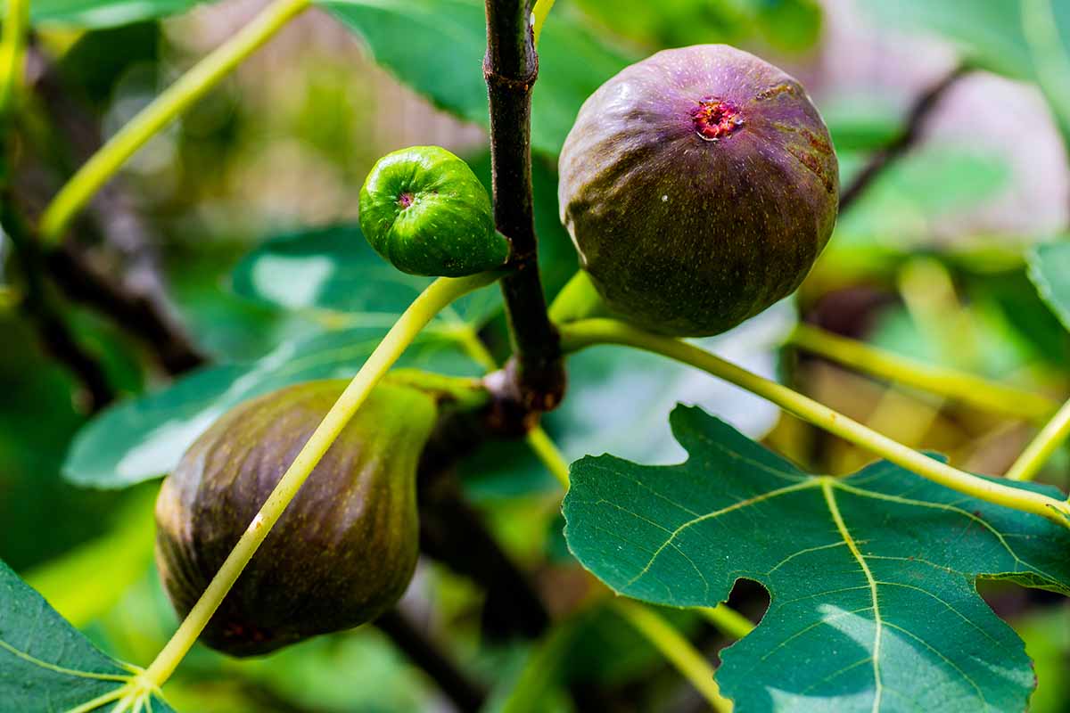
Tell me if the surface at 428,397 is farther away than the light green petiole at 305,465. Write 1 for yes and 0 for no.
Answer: 1
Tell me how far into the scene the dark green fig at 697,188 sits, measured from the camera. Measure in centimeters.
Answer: 22.8 centimeters
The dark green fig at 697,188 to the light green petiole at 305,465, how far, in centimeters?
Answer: 7.2 centimeters
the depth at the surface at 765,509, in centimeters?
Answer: 26.1 centimeters
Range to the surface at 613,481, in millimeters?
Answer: 243 millimeters
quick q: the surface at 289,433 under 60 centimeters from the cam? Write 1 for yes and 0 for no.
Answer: 1
